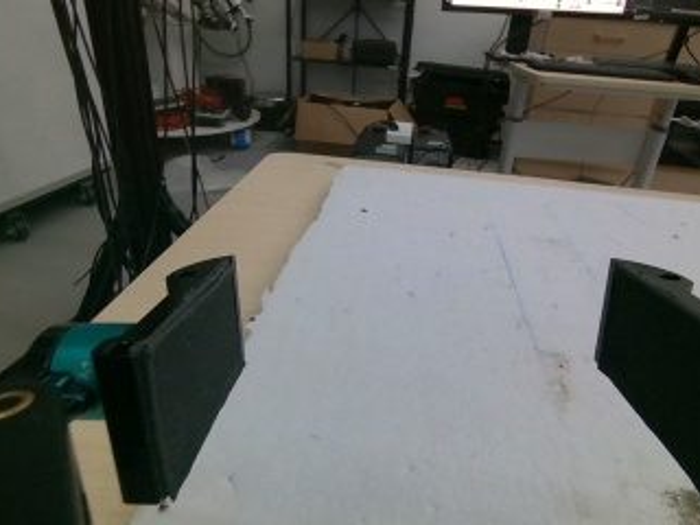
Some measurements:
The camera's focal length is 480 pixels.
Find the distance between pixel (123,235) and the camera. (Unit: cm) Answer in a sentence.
The camera sees pixel (123,235) at a depth of 114.5cm.

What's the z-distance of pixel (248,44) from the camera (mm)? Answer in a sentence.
Pixel (248,44) is at a depth of 3084mm.

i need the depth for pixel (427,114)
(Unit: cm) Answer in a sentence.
From where the picture was taken, pixel (427,114) is about 268.3cm away.

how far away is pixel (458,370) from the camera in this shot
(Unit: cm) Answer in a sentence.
The camera sees pixel (458,370) at a depth of 22.2cm.

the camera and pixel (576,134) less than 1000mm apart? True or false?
false

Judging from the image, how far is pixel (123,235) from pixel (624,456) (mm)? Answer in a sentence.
In the real scene, pixel (123,235) and pixel (624,456) are separated by 1166mm, point to point.

